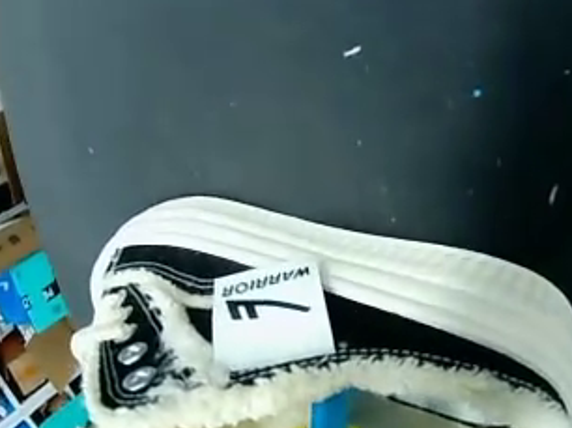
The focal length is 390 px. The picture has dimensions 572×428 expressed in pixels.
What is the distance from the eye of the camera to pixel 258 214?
0.168 meters

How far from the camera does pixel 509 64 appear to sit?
8.9 centimetres

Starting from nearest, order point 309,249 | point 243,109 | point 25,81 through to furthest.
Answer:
point 309,249 → point 243,109 → point 25,81

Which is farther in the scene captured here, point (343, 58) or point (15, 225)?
point (15, 225)

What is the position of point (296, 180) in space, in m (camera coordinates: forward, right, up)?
(0.153, 0.004, 0.013)

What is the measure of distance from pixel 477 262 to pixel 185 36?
148mm

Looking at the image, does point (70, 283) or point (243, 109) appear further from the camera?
point (70, 283)

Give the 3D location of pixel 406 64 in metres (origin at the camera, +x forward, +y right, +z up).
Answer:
(0.109, 0.035, 0.046)

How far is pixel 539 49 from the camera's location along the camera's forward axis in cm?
8.2

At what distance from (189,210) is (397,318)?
0.115 m

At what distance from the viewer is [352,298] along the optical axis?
0.110m

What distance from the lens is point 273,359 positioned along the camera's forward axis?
0.323 ft

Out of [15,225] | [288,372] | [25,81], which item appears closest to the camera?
[288,372]

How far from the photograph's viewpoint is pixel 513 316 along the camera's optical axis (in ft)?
0.294

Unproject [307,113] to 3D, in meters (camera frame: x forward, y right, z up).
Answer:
(0.137, 0.007, 0.036)

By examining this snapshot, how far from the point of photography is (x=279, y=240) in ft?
0.476

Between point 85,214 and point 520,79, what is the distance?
0.321 m

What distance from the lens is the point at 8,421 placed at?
7.063 feet

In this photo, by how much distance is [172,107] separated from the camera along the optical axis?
0.182m

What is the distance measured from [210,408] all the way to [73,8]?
0.259m

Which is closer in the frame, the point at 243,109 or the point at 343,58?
the point at 343,58

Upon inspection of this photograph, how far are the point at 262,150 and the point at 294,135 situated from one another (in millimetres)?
18

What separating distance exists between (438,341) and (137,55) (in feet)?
0.624
